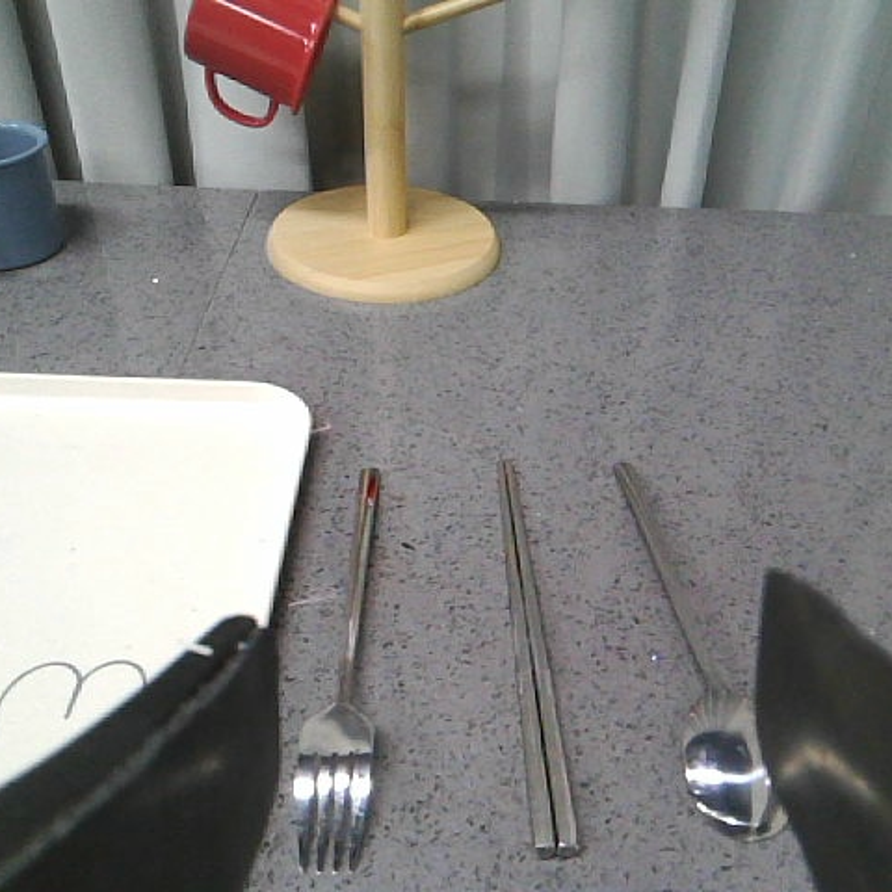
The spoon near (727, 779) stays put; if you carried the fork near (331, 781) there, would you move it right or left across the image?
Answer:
Right.
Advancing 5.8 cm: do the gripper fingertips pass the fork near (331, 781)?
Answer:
No.
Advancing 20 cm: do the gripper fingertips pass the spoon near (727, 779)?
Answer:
Yes.
